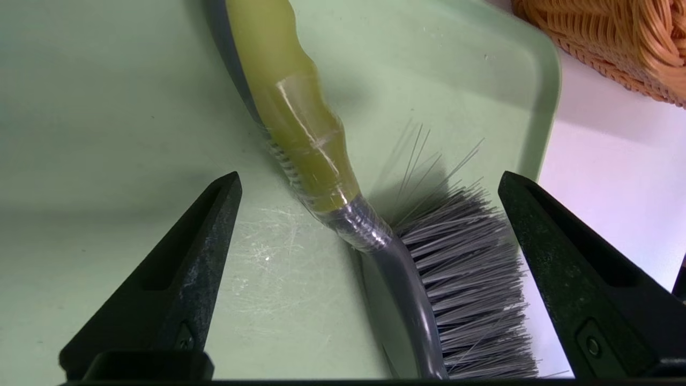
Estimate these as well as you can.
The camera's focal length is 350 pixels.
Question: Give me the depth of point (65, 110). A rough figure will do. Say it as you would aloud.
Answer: One hundred thirteen millimetres.

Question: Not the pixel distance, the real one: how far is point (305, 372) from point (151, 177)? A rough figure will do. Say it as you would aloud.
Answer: One hundred thirty millimetres.

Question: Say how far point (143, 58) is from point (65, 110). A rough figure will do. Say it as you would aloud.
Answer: Thirty millimetres.

